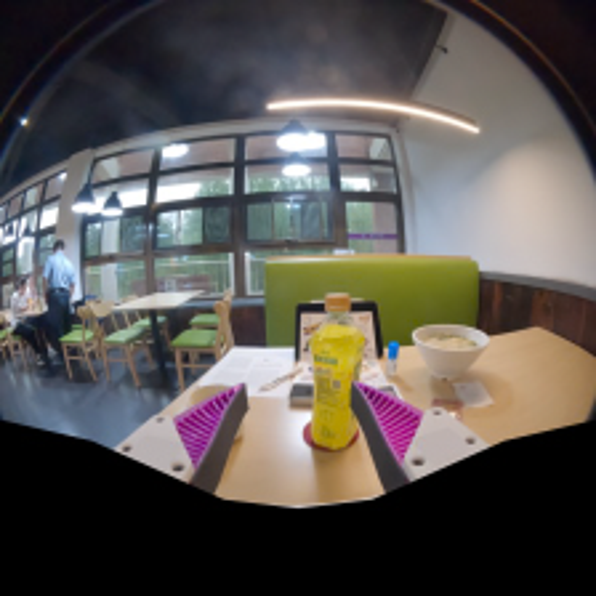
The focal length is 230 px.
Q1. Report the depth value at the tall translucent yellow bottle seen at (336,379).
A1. 24 cm.

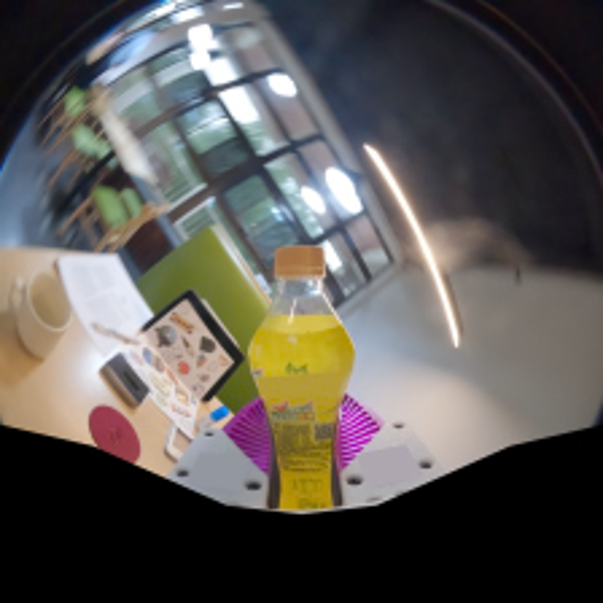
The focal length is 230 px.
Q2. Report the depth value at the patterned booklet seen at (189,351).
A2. 53 cm.

